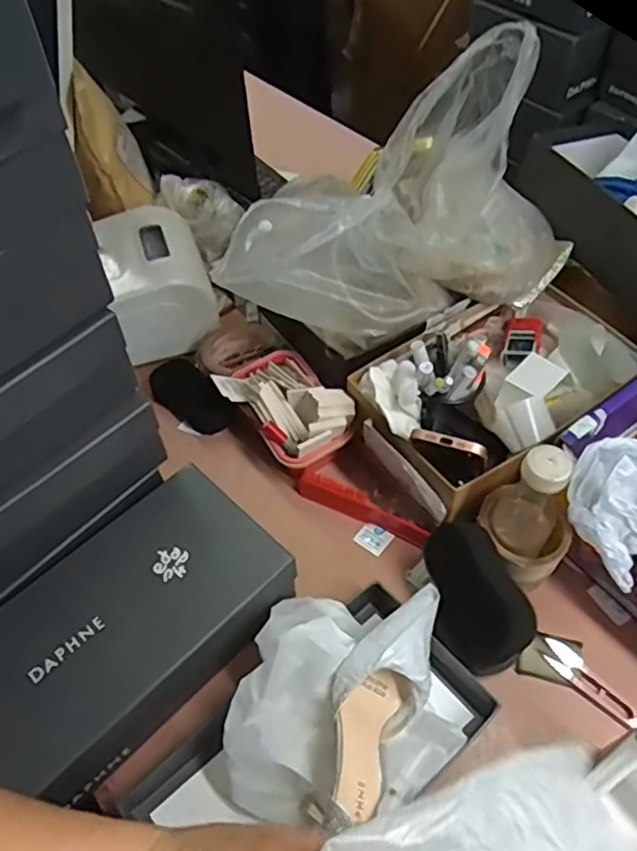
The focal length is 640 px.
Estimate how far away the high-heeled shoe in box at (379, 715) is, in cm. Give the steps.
Opposite edges: (434, 586), (331, 829)
Real size ≈ 23.2 cm
Size in pixels = √((434 - 331)² + (829 - 586)²) = 264 px
Depth = focal length × real size / size in pixels = 640 × 23.2 / 264 = 56.2 cm
